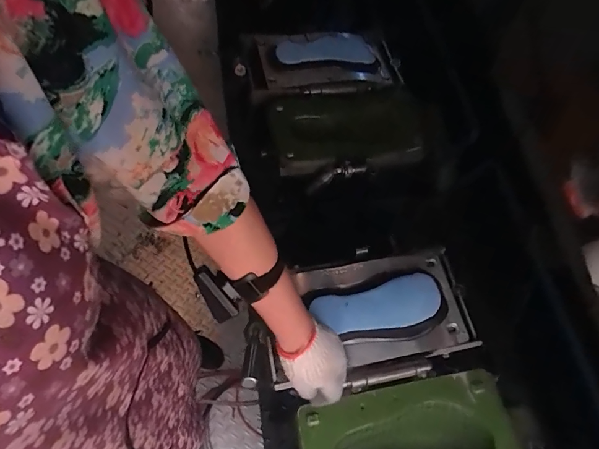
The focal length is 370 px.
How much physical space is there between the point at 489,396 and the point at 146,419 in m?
0.522

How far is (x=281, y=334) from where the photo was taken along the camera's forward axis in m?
0.450

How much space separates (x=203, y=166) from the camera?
1.062ft

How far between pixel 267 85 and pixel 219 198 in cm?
54.6

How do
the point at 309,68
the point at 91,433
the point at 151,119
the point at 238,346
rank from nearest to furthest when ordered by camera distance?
the point at 151,119
the point at 91,433
the point at 309,68
the point at 238,346

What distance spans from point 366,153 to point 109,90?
0.631 metres

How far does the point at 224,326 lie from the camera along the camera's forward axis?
1.371 m

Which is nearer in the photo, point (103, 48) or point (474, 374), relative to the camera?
point (103, 48)

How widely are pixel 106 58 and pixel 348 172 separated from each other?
1.879ft

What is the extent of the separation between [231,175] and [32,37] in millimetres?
198

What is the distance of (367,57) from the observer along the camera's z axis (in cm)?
88.7

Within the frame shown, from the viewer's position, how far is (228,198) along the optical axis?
1.186 ft

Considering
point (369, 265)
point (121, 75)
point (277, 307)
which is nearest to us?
point (121, 75)

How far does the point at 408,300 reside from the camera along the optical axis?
2.080 ft

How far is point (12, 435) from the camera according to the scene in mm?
203

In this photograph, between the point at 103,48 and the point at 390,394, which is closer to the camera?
the point at 103,48

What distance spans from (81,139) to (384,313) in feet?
1.704

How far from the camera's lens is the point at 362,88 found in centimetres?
85.0

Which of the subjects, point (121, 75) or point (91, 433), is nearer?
point (121, 75)

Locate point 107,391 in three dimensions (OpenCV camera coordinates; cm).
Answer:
(-16.0, 13.9, 30.8)

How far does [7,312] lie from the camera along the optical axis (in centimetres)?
17.8

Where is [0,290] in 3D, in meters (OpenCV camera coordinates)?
(-0.141, 0.031, 0.174)

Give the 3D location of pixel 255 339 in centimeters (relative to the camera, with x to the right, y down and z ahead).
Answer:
(-7.0, 18.1, 58.4)
